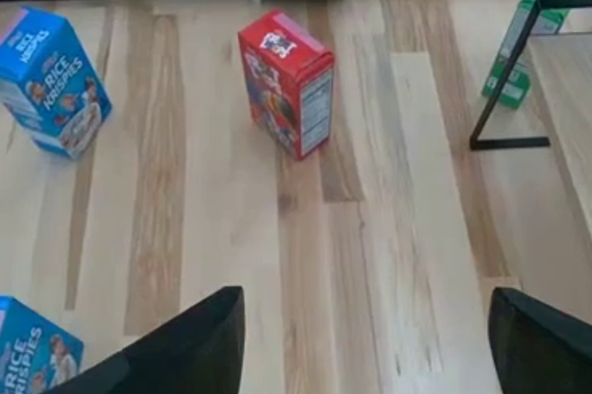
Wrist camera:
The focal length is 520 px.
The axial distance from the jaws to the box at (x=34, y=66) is 34 cm.
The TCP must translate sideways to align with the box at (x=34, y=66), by 24 cm to the left.
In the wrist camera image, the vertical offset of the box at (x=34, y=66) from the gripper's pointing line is 3 cm up.
